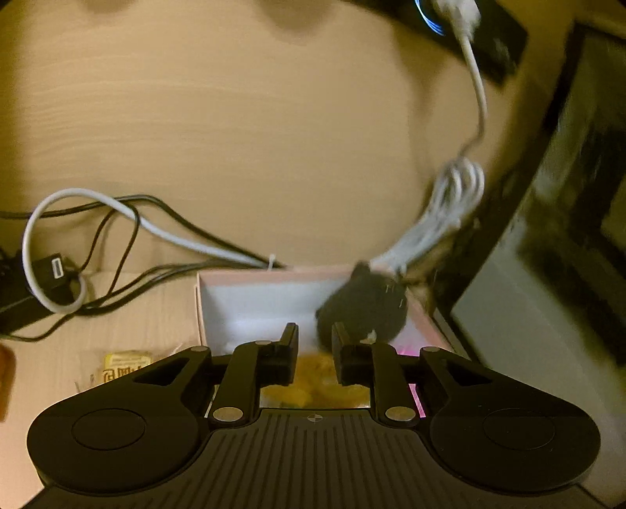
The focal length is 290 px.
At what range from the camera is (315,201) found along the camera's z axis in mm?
299

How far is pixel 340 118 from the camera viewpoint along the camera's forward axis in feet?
0.813

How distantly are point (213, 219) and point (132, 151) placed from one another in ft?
0.347

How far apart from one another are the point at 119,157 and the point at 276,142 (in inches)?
5.73

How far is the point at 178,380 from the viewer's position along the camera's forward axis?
0.071 m

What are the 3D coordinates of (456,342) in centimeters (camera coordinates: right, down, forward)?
(17.3, 9.8, 31.4)

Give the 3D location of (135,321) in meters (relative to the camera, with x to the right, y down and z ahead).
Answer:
(-0.165, 0.057, 0.235)

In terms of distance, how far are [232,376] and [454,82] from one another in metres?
0.326

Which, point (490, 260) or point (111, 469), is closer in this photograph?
point (111, 469)

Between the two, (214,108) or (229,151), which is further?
(229,151)

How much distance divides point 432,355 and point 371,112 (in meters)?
0.237

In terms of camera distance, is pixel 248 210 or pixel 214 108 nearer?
pixel 214 108

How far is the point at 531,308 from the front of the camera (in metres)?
0.232

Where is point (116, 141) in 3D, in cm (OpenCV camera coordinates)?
(-17.3, -10.4, 20.0)

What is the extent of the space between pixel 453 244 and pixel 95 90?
0.439 m

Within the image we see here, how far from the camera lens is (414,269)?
1.275 feet

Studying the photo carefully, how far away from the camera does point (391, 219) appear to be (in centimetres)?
33.9

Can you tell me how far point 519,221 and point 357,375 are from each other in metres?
0.324

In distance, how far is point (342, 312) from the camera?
0.257 metres

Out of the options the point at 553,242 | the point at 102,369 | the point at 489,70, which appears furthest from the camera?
the point at 553,242

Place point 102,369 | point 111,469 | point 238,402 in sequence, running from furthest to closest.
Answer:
point 102,369, point 238,402, point 111,469

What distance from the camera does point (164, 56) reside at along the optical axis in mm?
170

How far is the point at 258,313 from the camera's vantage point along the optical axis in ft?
0.885
